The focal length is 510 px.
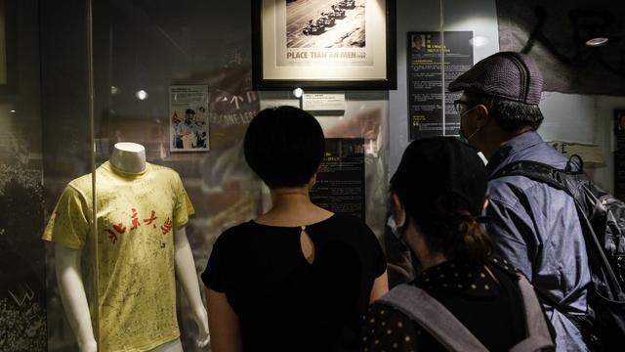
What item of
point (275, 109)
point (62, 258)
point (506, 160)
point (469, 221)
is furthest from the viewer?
point (62, 258)

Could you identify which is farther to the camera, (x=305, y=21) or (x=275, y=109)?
(x=305, y=21)

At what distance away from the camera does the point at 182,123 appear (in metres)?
2.18

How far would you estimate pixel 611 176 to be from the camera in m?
2.24

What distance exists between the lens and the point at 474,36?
220 centimetres

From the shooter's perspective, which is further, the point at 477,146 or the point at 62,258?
the point at 62,258

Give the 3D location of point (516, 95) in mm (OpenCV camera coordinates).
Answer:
(588, -233, 1464)

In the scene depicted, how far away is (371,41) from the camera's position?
86.3 inches

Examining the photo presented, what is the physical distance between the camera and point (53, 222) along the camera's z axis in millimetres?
1993

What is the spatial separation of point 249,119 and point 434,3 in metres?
0.96

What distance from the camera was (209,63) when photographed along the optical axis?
220cm

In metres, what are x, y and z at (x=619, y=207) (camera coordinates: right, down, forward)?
(0.85, 0.09, 1.40)

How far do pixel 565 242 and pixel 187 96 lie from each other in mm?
1566

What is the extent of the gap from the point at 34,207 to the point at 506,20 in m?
2.14

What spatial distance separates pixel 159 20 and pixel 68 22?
37 cm

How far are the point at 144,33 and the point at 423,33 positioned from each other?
121 cm

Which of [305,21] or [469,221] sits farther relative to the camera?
[305,21]

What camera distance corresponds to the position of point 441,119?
7.17ft

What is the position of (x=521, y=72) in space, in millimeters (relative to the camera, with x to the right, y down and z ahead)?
(609, -300, 1474)

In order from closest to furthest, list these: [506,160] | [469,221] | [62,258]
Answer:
1. [469,221]
2. [506,160]
3. [62,258]

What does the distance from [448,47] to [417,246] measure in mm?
1498

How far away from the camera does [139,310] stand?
2016 mm

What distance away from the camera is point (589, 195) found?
1400 millimetres
